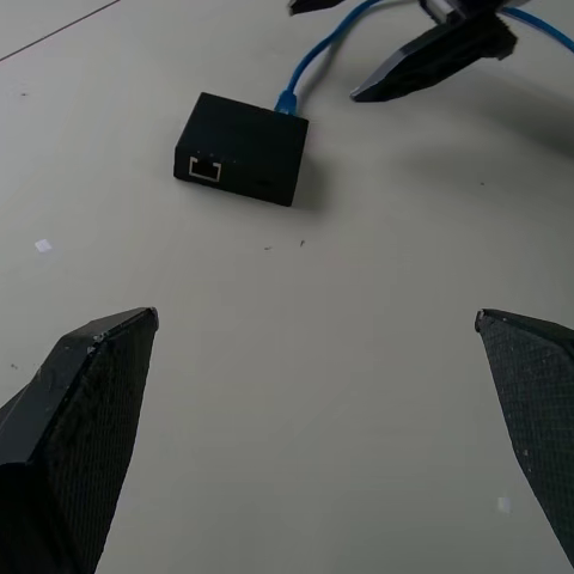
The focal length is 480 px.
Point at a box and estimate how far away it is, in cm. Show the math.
Position in the image: (244, 146)
Edges: (181, 133), (300, 163)
Size in the image = sqrt((300 - 181)**2 + (163 - 133)**2) = 123 px
True size ~ 5.7 cm
Depth = focal length * true size / size in the image = 480 * 5.7 / 123 = 22.2 cm
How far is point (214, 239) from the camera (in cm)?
21.5
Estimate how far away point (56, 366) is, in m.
0.068
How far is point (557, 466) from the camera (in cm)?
7.3
